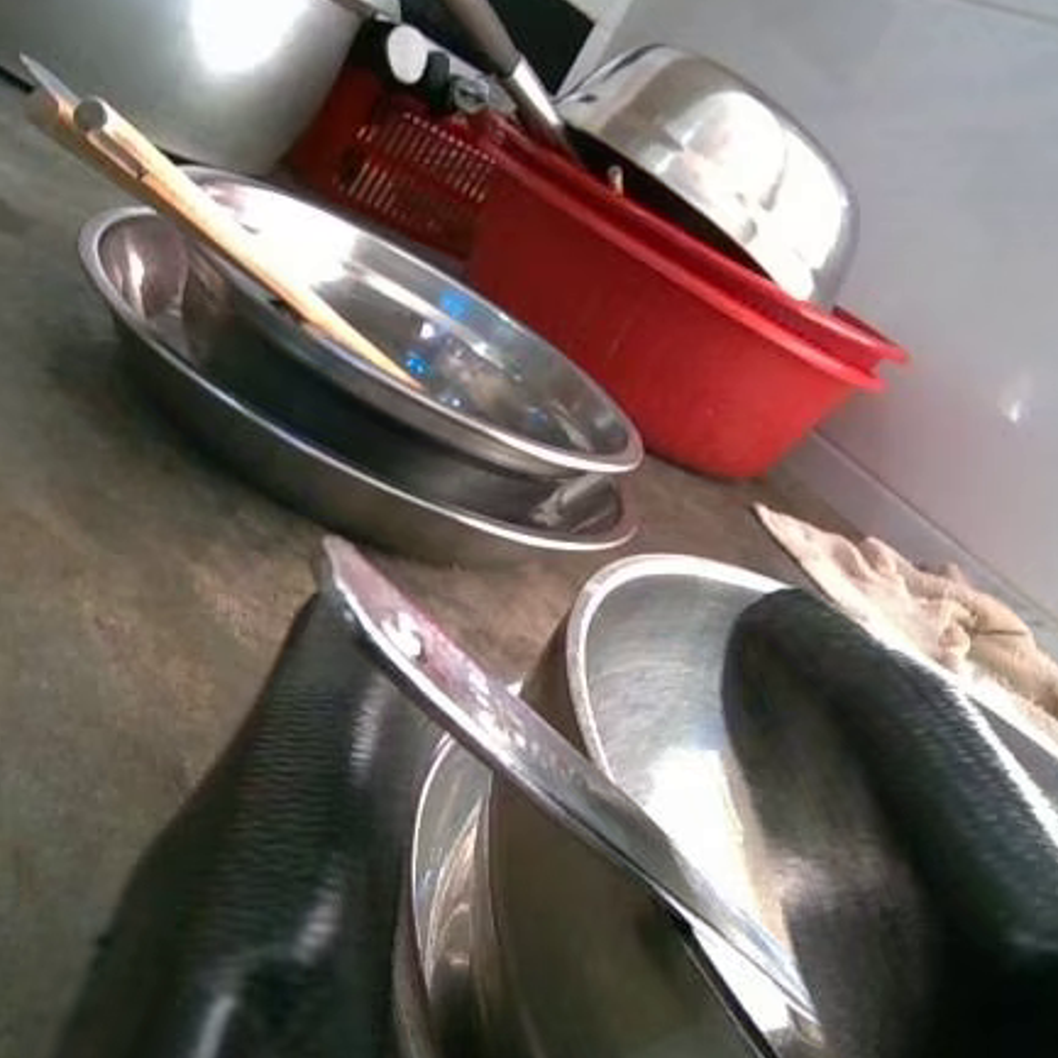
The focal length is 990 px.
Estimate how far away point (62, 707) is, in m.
0.17
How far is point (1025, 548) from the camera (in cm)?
59.3
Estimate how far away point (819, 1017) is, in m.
0.07
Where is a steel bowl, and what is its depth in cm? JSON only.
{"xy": [665, 108], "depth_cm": 53.1}
